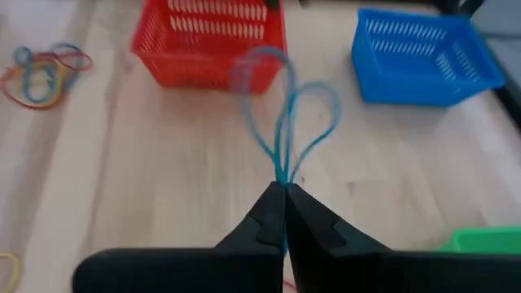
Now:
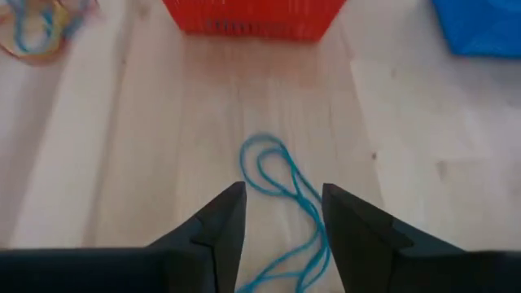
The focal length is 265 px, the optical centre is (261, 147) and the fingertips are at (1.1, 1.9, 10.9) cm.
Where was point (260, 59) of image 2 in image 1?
[219, 106]
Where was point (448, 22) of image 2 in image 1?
[361, 78]
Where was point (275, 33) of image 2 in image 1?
[231, 87]
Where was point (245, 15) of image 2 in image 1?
[208, 75]
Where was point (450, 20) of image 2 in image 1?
[361, 77]
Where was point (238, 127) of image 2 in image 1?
[203, 159]
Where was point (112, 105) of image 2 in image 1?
[105, 142]
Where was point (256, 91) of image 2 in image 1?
[217, 131]
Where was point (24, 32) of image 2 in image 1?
[31, 85]
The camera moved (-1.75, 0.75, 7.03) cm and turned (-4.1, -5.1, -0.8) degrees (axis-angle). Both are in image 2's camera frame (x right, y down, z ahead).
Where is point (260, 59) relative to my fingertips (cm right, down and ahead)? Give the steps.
Same point in image 1: (219, 106)
Lens distortion: small
With the camera's turn undone = (219, 106) rotated by (4.1, 5.1, 0.8) degrees = (243, 86)
Shift in y = 86 - 59 = 27 px
Pixels from centre = 86 - 147 = -61 px
Depth = (focal length · move down - pixels from centre · move ahead) / shift = (265 · 0.75 - (-61) · 7.03) / 27 = (198.75 - (-428.83)) / 27 = 627.58 / 27 = 23.2 cm
Right of the camera ≈ -0.1 cm
Down from the camera ≈ -7.9 cm
Offset = (right, down, depth) - fingertips = (-0.1, -7.9, 23.2) - (1.1, 1.9, 10.9) = (-1.2, -9.8, 12.3) cm
Would the fingertips close on that exact spot? no
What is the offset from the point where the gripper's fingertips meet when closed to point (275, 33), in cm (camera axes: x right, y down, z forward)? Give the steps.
Same point in image 1: (231, 87)
Lens distortion: small
With the camera's turn undone = (231, 87) rotated by (4.1, 5.1, 0.8) degrees = (255, 67)
Shift in y = 67 - 33 = 34 px
Pixels from centre = 67 - 147 = -80 px
Depth = (focal length · move down - pixels from centre · move ahead) / shift = (265 · 0.75 - (-80) · 7.03) / 34 = (198.75 - (-562.4)) / 34 = 761.15 / 34 = 22.4 cm
Right of the camera = (x - centre x) · depth / focal length = (275 - 261) · 22.4 / 265 = 1.2 cm
Down from the camera = (y - centre y) · depth / focal length = (33 - 147) · 22.4 / 265 = -9.6 cm
Offset = (right, down, depth) - fingertips = (1.2, -9.6, 22.4) - (1.1, 1.9, 10.9) = (0.1, -11.5, 11.5) cm
Would the fingertips close on that exact spot? no
